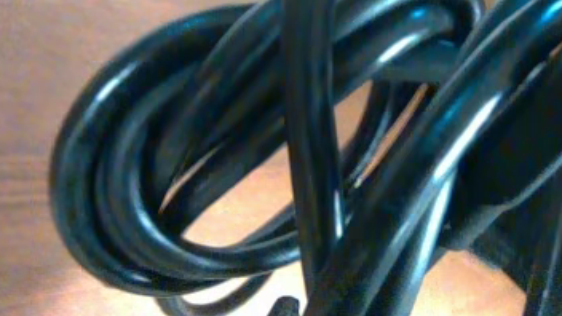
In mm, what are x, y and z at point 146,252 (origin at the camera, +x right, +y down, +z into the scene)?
(-25, 18, 101)

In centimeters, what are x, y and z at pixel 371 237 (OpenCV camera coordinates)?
(1.2, 1.1, 6.9)

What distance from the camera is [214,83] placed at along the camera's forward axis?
0.287 ft

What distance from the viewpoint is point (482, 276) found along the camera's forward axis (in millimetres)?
686

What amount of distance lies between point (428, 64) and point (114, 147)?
0.187ft

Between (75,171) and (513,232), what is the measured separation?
0.143 metres

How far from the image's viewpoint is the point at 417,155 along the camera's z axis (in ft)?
0.225

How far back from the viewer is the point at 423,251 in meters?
0.071

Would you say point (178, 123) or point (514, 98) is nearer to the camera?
point (514, 98)

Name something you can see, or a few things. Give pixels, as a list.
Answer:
- cables [241, 160]

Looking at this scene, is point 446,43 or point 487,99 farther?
point 446,43

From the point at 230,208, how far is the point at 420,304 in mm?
268

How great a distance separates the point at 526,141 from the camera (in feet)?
0.227

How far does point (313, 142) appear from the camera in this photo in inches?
3.08

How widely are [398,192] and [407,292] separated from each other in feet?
0.046

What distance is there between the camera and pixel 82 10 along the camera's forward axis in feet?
1.522

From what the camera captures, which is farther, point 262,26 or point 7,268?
point 7,268

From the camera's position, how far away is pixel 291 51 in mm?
77
